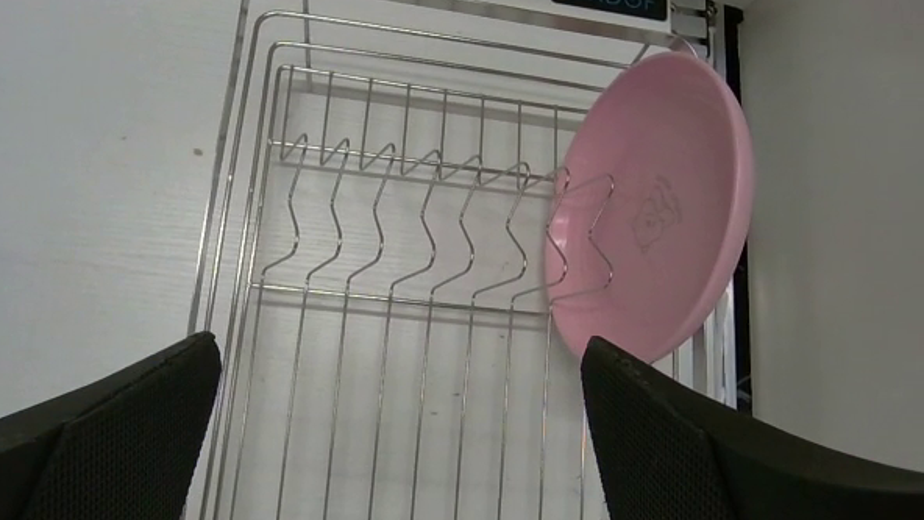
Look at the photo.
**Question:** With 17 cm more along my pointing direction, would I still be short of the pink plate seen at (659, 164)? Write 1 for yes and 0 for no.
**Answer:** 1

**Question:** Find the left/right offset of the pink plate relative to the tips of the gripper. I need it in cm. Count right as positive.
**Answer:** +15.4

